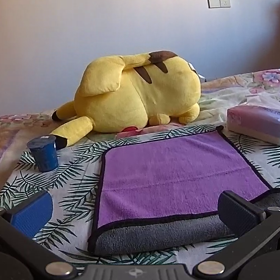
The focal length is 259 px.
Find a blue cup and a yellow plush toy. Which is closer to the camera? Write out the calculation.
Blue cup: at (44, 153), depth ~ 51.7 cm
Yellow plush toy: at (134, 98), depth ~ 71.6 cm
Compare the depths: 51.7 < 71.6
Closer: blue cup
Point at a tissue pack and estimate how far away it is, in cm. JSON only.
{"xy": [262, 123], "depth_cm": 51.2}
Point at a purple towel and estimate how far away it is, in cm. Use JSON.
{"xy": [179, 170], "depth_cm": 46.2}
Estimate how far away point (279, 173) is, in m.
0.404
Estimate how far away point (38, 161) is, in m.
0.523
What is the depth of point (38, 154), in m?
0.515
